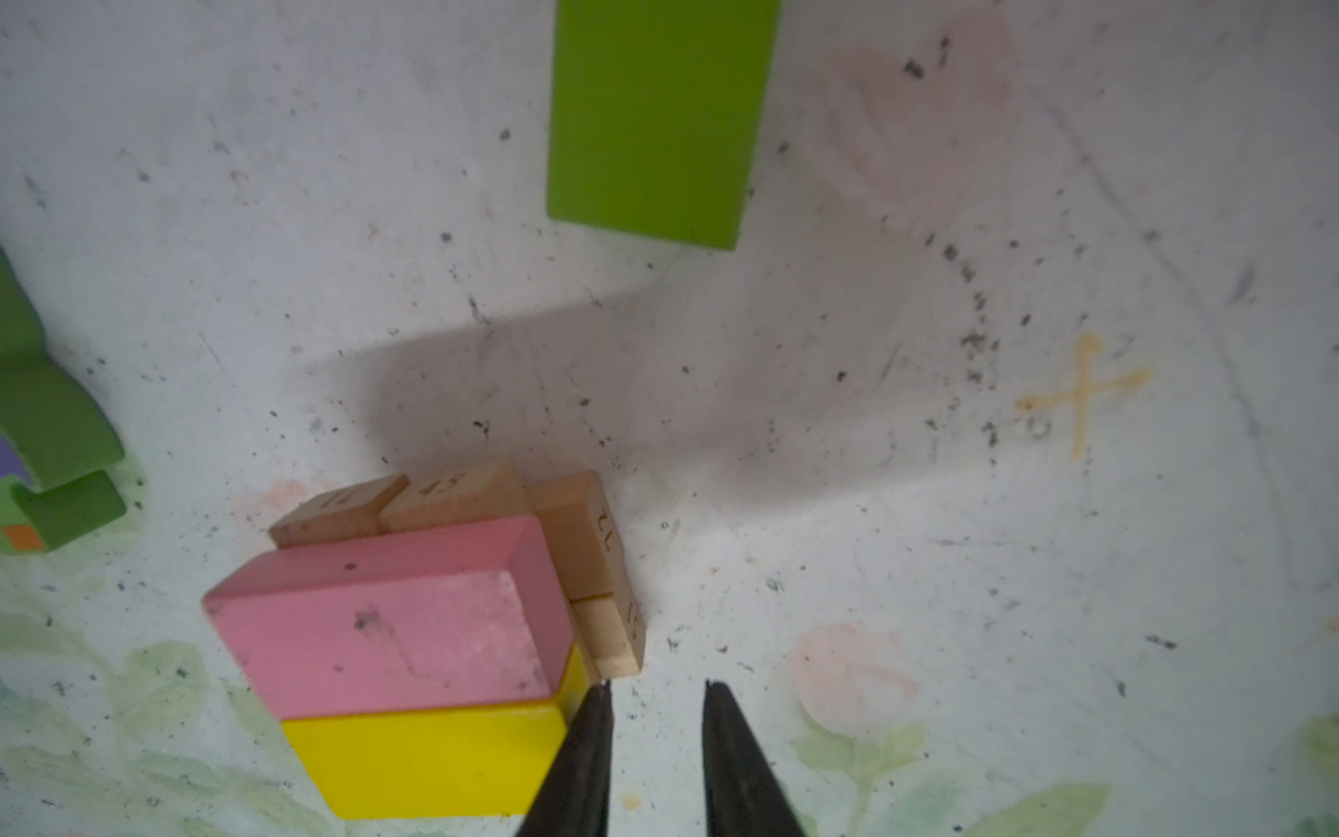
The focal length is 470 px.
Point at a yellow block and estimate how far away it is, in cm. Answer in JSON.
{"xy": [429, 762], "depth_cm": 9.3}
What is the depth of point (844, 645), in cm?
13.2
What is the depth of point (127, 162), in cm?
10.0
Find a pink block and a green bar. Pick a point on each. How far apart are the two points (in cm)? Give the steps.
Pink block: at (415, 620), depth ≈ 8.1 cm
Green bar: at (657, 65), depth ≈ 6.2 cm
Gap in the image plane ≈ 8.6 cm
Depth gap = 8.1 - 6.2 = 1.9 cm
Distance = √(gap in the image plane² + depth gap²) = √(8.6² + 1.9²) = 8.8 cm
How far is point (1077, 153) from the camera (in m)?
0.09
